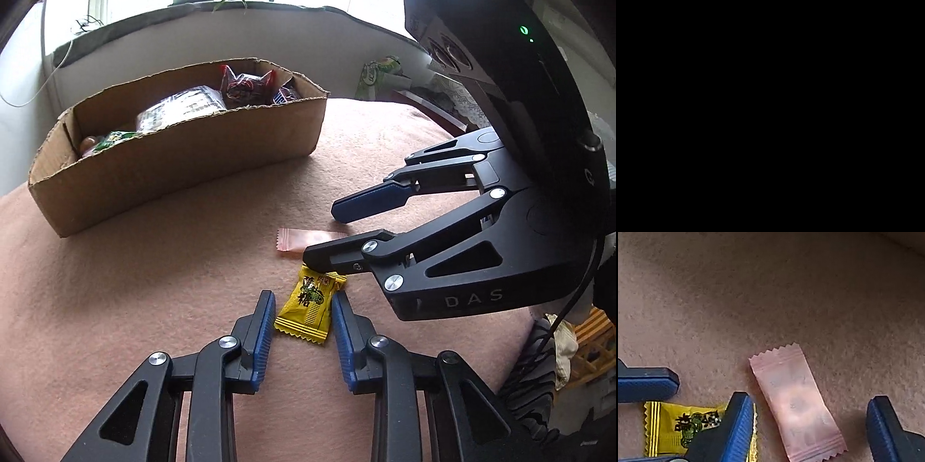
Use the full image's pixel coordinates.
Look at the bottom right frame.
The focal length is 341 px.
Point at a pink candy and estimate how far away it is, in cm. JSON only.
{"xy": [797, 410], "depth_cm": 12.5}
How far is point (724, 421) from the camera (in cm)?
10.1
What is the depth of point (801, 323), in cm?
14.6
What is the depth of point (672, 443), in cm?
12.3
